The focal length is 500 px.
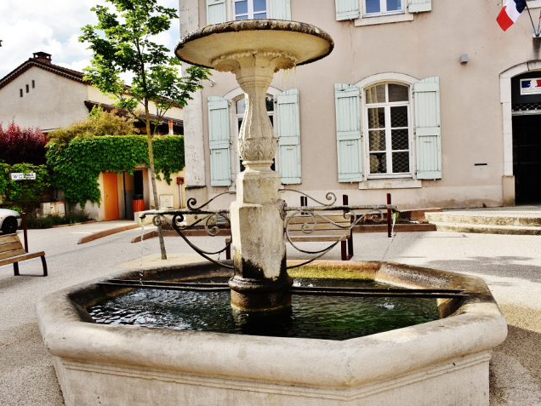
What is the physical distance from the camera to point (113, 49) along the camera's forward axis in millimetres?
8285

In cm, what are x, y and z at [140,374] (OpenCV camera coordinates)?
(-64, 85, 248)

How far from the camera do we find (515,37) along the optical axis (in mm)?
11420

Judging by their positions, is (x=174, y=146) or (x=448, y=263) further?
(x=174, y=146)

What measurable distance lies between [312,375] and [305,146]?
1050 cm

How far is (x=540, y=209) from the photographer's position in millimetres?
10436

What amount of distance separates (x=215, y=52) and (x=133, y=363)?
87.0 inches

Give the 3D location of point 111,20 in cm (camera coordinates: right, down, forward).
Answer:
(-264, -301, 826)

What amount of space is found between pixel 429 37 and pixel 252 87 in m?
9.50

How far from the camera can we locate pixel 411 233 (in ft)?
32.4

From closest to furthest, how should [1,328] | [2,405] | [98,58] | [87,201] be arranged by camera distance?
1. [2,405]
2. [1,328]
3. [98,58]
4. [87,201]

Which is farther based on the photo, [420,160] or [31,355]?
[420,160]

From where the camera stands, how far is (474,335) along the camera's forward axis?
8.10 feet

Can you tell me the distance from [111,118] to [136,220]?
449 centimetres

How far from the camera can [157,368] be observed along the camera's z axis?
2417 millimetres

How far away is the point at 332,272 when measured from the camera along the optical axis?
195 inches

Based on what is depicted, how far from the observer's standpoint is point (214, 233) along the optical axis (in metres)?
4.53

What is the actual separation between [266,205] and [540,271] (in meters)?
4.14

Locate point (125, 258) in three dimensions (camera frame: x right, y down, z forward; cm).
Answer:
(-243, 92, 837)

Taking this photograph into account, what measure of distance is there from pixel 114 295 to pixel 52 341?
1744 mm

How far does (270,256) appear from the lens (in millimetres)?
3489

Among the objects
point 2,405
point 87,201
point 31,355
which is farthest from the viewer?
point 87,201

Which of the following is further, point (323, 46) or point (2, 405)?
point (323, 46)
